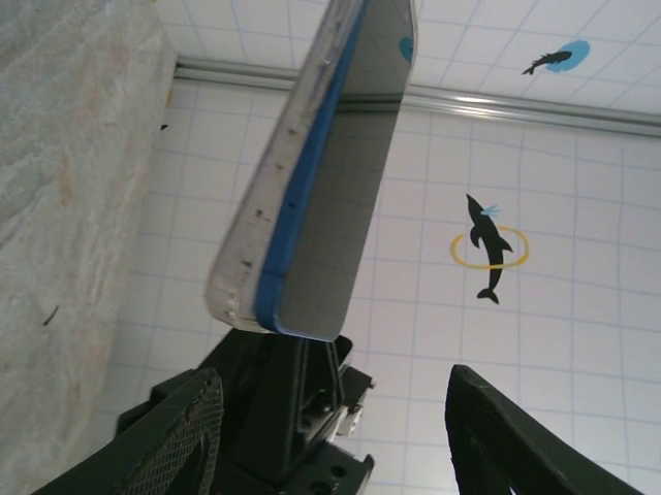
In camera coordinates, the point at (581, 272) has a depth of 69cm.
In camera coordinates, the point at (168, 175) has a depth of 69cm.
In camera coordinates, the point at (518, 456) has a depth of 6cm.
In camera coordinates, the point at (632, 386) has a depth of 65cm.
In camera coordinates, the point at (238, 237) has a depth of 12cm.
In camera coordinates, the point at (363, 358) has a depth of 64cm.
